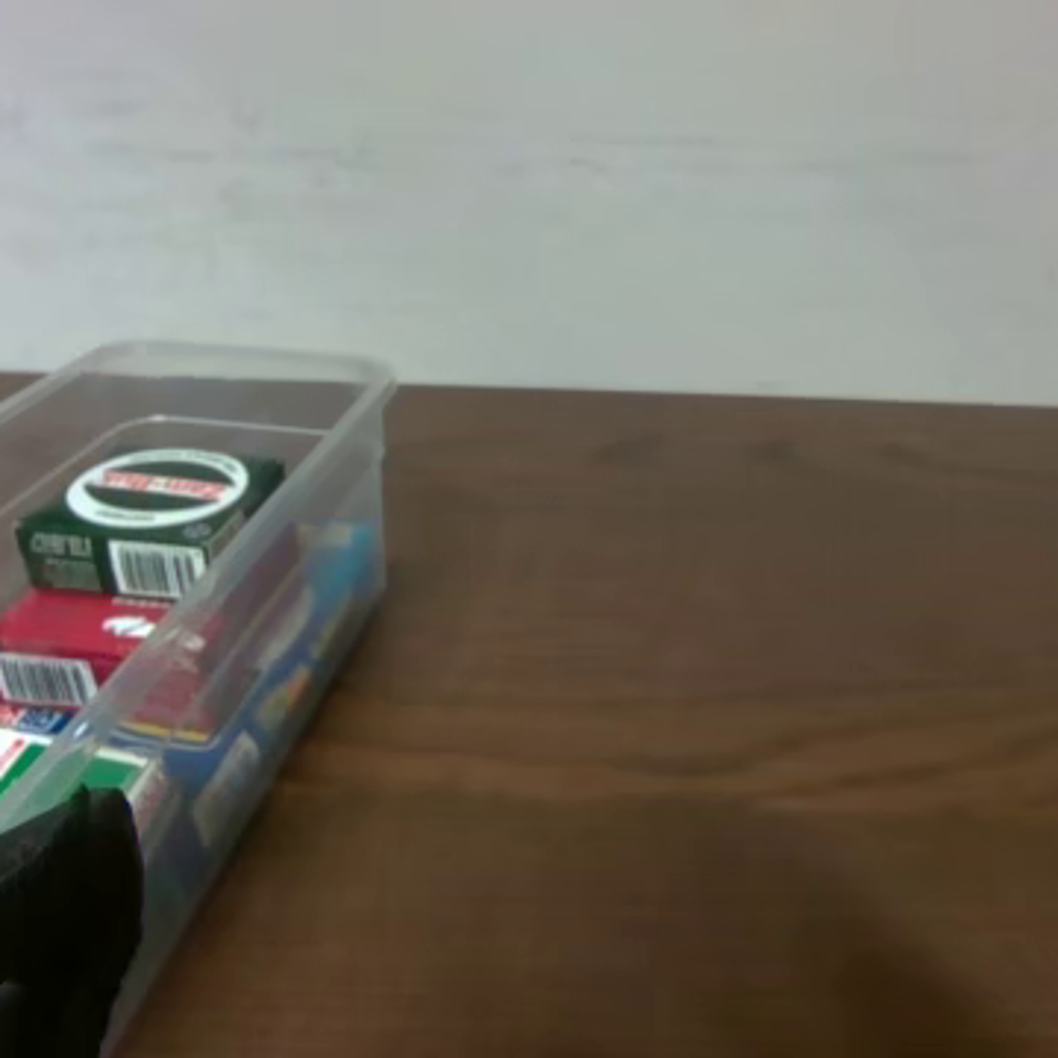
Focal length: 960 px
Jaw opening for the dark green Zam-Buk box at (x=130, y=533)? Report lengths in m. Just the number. 0.066
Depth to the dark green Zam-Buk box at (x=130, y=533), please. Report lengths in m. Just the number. 0.287
